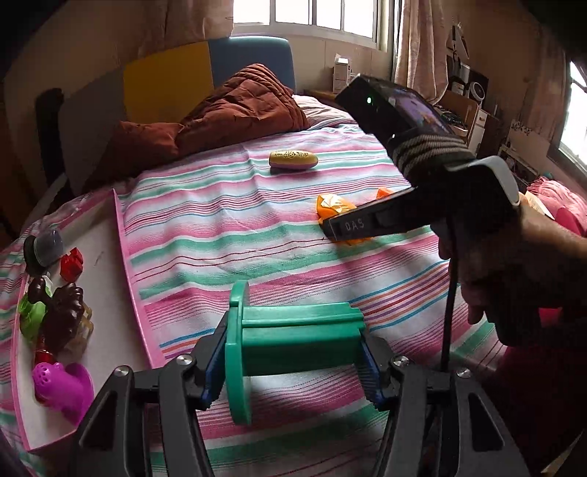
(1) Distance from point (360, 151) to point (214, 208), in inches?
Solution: About 12.3 inches, straight-line.
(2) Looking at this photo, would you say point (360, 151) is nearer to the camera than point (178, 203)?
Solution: no
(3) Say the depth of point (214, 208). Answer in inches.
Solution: 10.0 inches or so.
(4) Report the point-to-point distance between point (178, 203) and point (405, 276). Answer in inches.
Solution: About 10.7 inches.
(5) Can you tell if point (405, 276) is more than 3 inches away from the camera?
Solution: yes
